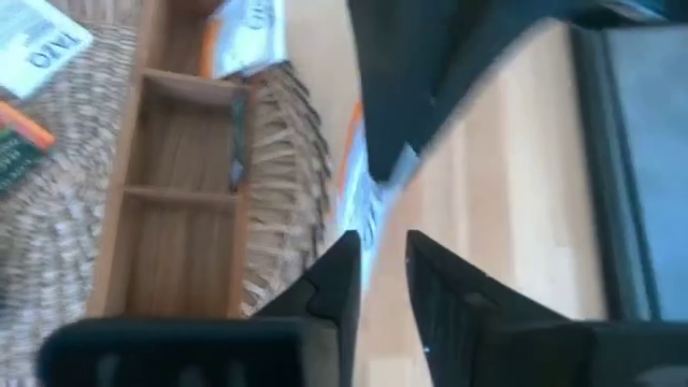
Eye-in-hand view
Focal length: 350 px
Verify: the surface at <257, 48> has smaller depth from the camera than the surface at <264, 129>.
Yes

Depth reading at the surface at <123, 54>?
26.4cm

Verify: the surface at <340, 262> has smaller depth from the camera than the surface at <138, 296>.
Yes

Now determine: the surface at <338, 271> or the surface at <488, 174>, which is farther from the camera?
The surface at <488, 174>

